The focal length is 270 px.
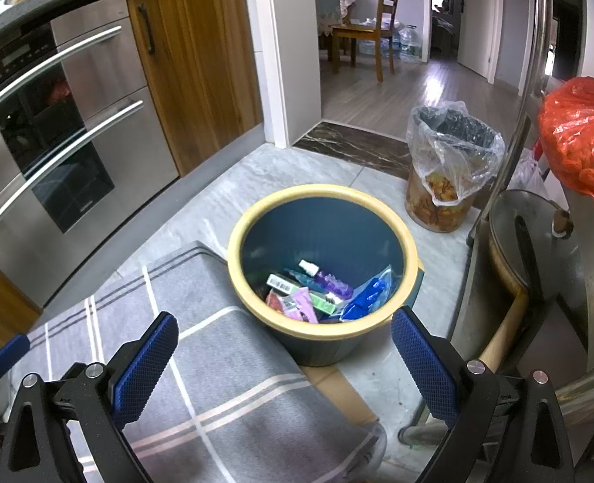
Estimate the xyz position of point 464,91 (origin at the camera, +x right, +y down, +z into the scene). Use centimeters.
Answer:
(147.0, -128.2, 171.4)

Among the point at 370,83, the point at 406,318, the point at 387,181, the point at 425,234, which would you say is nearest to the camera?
the point at 406,318

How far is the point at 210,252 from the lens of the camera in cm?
42.6

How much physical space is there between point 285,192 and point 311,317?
0.658 feet

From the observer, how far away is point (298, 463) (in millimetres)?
210

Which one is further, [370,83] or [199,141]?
[370,83]

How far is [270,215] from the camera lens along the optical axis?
1.385 feet

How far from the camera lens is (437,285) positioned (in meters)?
0.593

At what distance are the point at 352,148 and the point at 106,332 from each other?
1.003 meters

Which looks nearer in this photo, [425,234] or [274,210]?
[274,210]

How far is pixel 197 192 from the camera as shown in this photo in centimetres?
86.9

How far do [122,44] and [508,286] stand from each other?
98.3cm

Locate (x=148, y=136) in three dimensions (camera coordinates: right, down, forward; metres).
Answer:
(-0.401, -0.285, 0.607)

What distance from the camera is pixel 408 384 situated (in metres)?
0.453

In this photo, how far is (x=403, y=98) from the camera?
1.434m

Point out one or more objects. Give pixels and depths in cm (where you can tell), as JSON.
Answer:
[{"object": "clear plastic liner", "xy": [451, 159]}, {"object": "blue wrapper", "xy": [366, 299], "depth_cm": 38.7}, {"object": "grey checked mat", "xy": [220, 386], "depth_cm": 27.3}, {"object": "purple spray bottle", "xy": [329, 282], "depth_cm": 53.4}, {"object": "red plastic bag", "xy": [590, 133]}, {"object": "pot", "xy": [525, 233]}]

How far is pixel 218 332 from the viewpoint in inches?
12.49

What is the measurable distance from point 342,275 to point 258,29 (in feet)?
2.745
